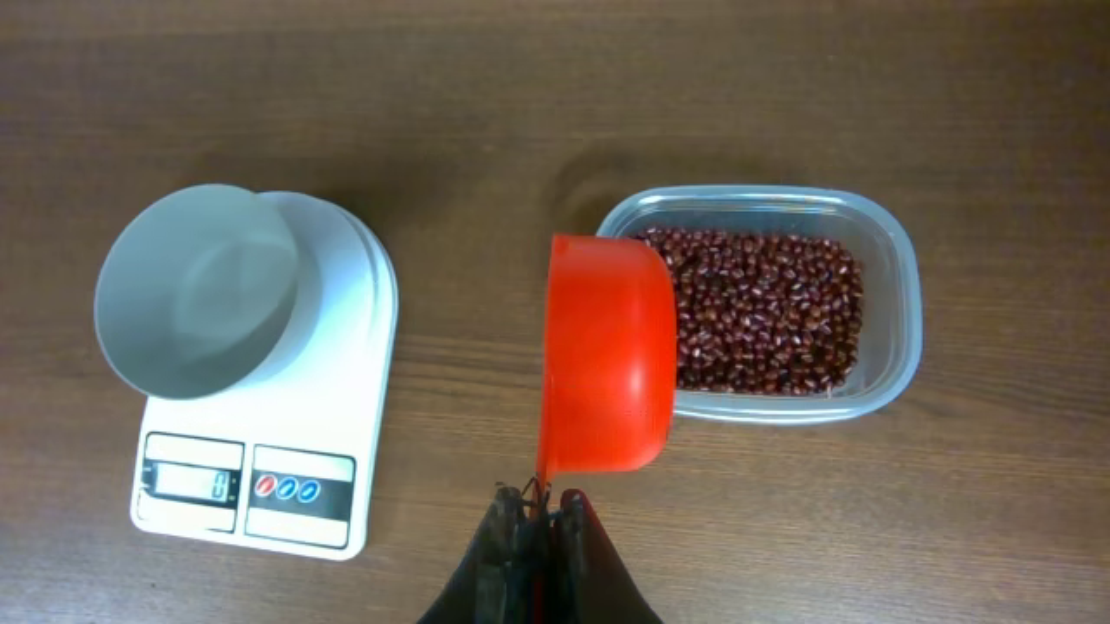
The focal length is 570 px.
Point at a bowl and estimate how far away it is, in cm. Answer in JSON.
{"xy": [193, 285], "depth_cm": 35.0}
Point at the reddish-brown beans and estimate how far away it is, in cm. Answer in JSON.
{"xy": [762, 312], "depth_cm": 30.0}
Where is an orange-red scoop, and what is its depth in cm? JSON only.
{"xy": [606, 354], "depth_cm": 9.4}
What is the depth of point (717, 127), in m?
0.381
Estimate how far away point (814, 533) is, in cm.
32.1
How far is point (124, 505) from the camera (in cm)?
36.9
